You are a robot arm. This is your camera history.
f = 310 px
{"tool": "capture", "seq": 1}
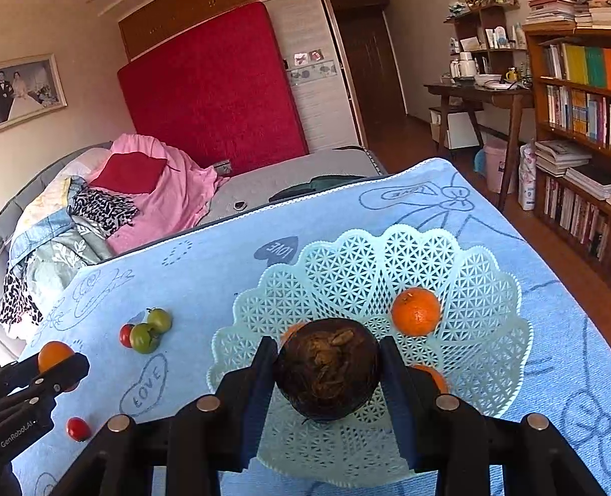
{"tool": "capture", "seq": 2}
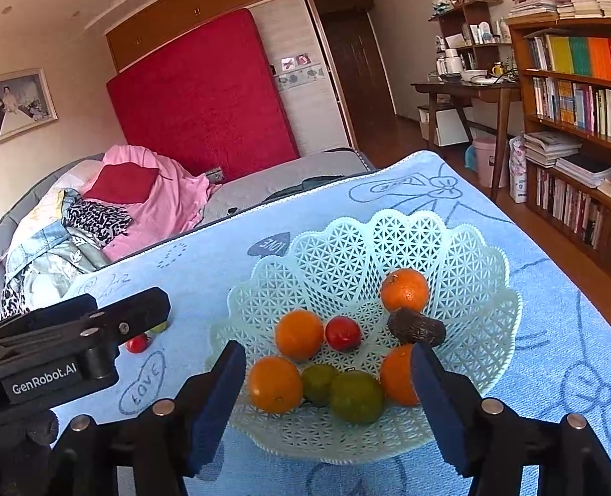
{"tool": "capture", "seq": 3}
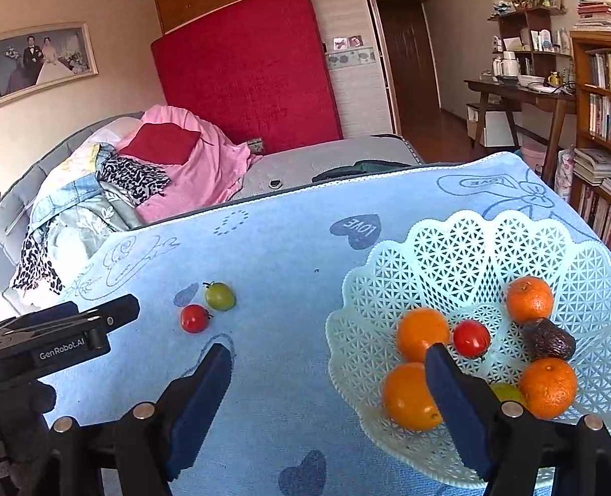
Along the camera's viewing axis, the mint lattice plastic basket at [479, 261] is 0.230 m out.
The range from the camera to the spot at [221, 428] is 0.194 m.
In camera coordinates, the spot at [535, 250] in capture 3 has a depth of 0.202 m.
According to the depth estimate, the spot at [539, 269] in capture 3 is 0.197 m from the camera.
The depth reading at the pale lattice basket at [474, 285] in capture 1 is 0.203 m.
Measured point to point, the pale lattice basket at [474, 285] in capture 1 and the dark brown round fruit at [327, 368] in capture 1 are 0.157 m apart.
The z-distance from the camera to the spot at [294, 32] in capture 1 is 2.659 m.
